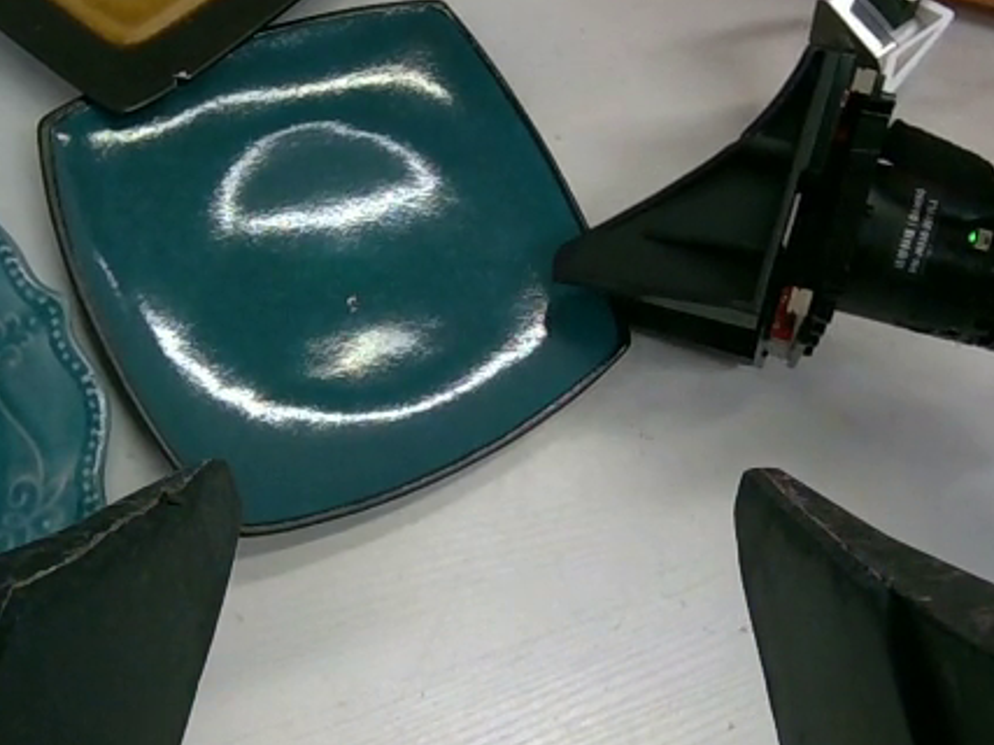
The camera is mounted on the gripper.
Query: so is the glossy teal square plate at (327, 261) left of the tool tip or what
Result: yes
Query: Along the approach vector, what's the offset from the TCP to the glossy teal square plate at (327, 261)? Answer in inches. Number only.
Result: 6.6
